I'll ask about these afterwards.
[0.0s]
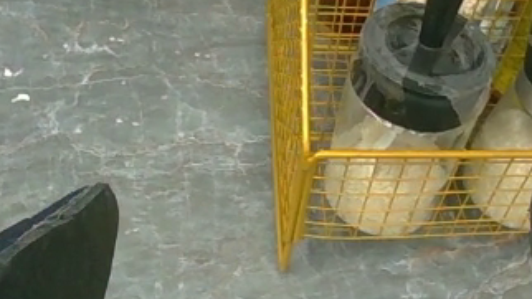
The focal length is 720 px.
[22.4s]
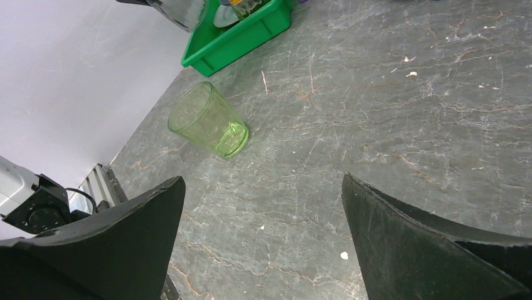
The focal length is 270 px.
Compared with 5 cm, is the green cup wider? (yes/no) yes
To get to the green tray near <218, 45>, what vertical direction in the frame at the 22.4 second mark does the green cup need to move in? up
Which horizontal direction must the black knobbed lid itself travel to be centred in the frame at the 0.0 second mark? left
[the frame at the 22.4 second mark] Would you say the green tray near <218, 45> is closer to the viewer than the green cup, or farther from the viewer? farther
